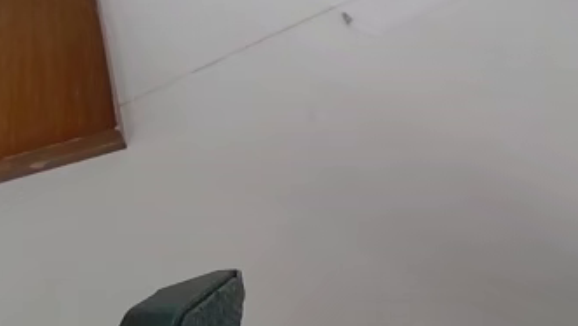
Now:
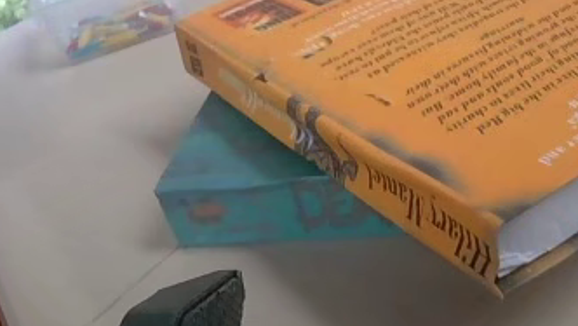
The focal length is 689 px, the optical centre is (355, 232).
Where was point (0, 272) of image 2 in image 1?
[115, 13]
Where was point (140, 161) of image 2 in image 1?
out of view
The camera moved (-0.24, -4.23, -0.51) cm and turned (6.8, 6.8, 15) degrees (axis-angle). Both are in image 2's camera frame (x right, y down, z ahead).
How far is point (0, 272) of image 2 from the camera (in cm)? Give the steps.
Match in image 1: (115, 13)
Lens distortion: small
With the camera's turn undone = (115, 13) rotated by (-6.8, -6.8, -15) degrees = (-13, 172)
Shift in y = 172 - 272 = -100 px
Pixels from centre = 172 - 232 = -60 px
Depth = (focal length · move down - pixels from centre · move ahead) / shift = (689 · (-4.23) - (-60) · (-0.51)) / (-100) = (-2914.47 - 30.6) / (-100) = -2945.07 / (-100) = 29.5 cm
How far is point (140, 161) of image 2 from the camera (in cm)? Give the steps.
Match in image 1: out of view, so can't triangulate
Depth ≈ 33.6 cm
